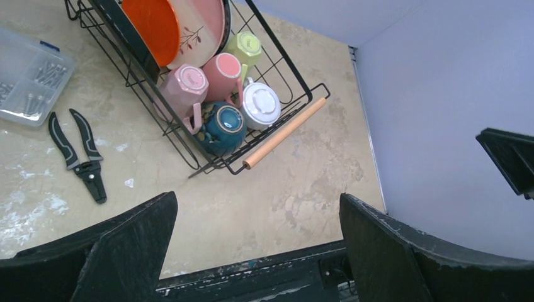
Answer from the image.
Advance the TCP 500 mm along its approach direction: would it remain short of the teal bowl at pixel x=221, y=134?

Nope.

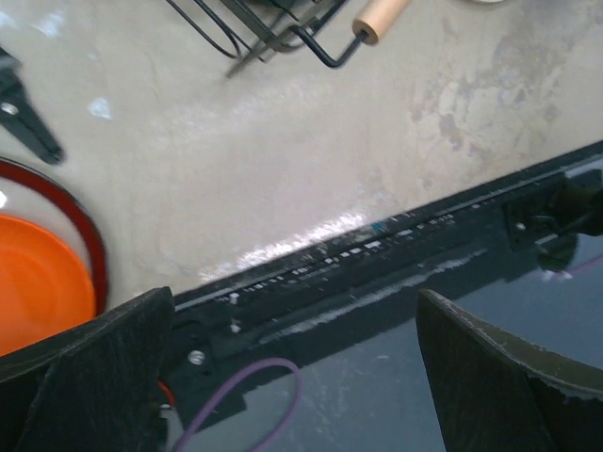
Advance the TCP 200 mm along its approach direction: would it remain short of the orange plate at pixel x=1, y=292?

Nope.

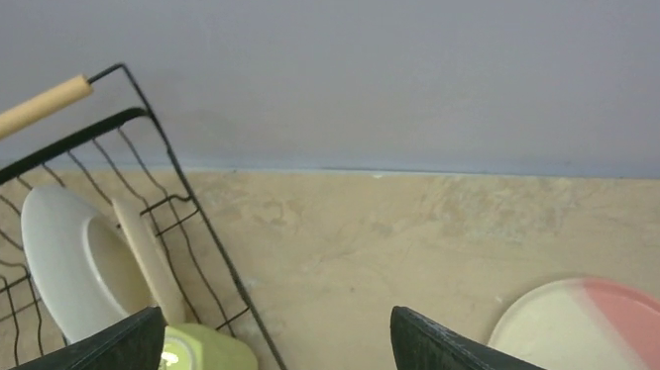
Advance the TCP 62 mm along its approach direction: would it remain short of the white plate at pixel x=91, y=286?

Yep.

